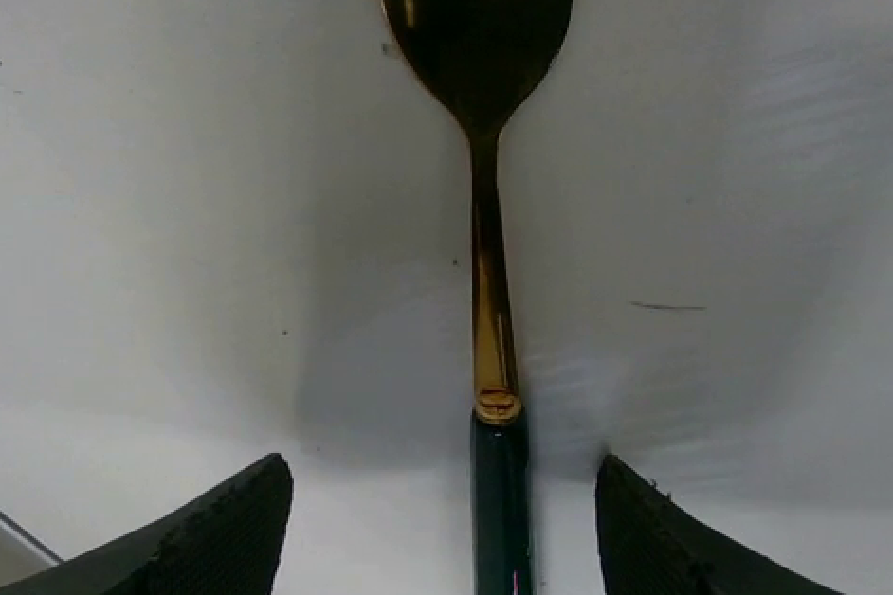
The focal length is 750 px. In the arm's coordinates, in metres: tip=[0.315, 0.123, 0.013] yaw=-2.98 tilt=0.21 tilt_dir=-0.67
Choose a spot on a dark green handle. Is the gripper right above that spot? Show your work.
Dark green handle: at (503, 529)
Spot straight below the gripper: (441, 452)
Error right in the picture ≈ 0.015 m
Error up in the picture ≈ -0.015 m
Picture right, in the arm's axes = (cos(yaw), sin(yaw)) = (cos(-2.98), sin(-2.98)) = (-0.987, -0.161)
Picture up, in the arm's axes = (-sin(yaw), cos(yaw)) = (0.161, -0.987)
Move = error right · picture right + error up · picture up = 0.015 · (-0.987, -0.161) + (-0.015) · (0.161, -0.987) = (-0.017, 0.012) m
Goal = tip + move = (0.315, 0.123) + (-0.017, 0.012) = (0.298, 0.135) m
Length of the move = √((-0.017)² + 0.012²) = 0.021 m
Lined up (within 0.02 m)? 0.021 ≥ 0.02, so no
